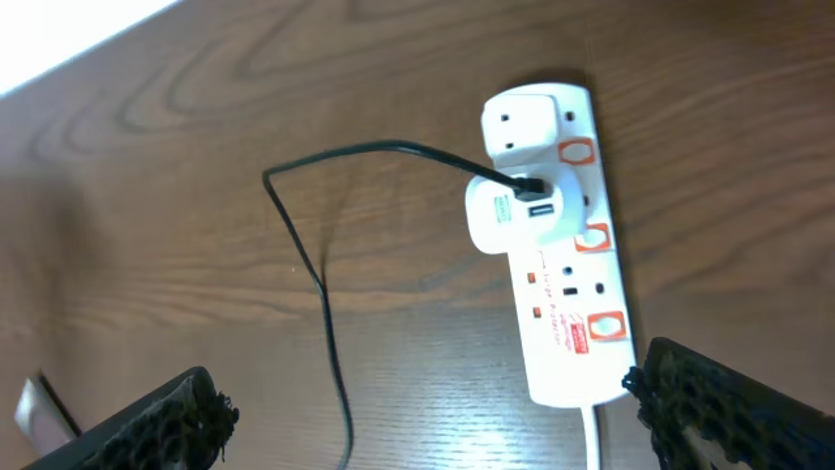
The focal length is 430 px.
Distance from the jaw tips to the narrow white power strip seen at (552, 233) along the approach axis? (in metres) 0.152 m
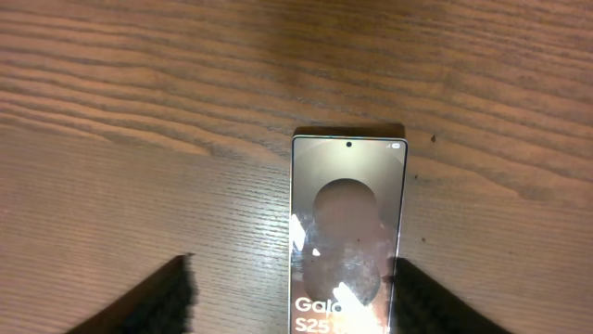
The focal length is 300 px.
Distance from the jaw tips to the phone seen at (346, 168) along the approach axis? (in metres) 0.116 m
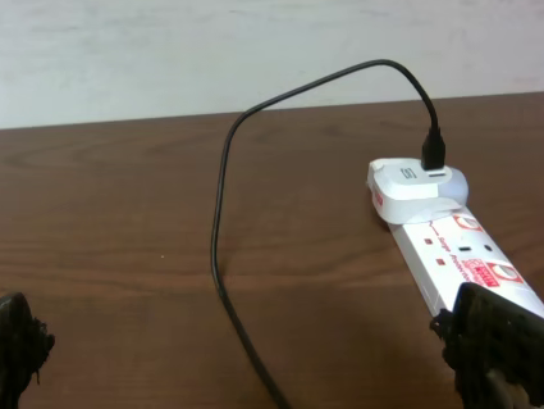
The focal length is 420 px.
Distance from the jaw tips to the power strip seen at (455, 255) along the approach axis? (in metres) 0.178 m
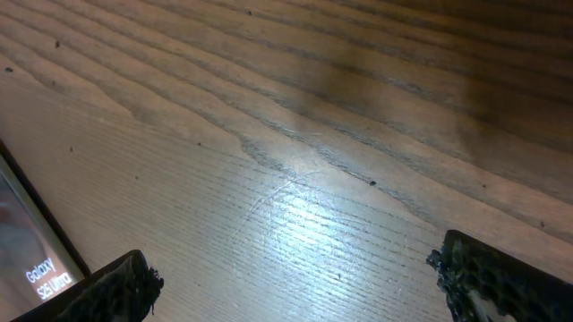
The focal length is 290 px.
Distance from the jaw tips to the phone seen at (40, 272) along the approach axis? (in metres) 0.129 m
